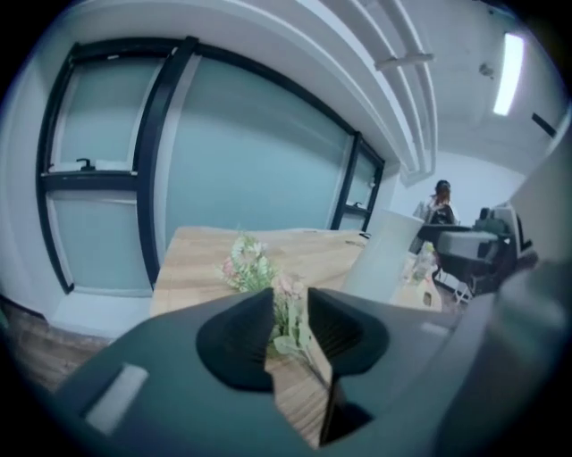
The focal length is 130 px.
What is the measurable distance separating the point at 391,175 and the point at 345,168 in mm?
1054

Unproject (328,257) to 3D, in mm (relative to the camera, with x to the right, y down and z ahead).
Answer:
(165, 131, 538)

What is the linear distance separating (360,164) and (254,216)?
157.4 centimetres

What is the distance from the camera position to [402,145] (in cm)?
144.7

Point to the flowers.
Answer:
[249, 262]

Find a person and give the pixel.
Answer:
(441, 200)

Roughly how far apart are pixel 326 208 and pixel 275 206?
66.8 centimetres

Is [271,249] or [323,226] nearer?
[271,249]

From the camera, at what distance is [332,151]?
4.150 ft

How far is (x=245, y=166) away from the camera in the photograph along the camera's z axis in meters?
0.887

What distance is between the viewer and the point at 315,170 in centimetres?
123.6

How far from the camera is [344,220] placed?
1.801 m

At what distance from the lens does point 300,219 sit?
4.424ft

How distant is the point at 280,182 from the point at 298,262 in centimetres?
80.3

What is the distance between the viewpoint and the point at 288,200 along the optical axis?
1188mm

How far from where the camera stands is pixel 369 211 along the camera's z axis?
203.6 centimetres

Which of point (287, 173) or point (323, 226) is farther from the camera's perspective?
point (323, 226)

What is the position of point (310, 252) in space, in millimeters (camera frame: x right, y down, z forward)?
(94, 112, 564)

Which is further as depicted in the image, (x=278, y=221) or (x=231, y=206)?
(x=278, y=221)
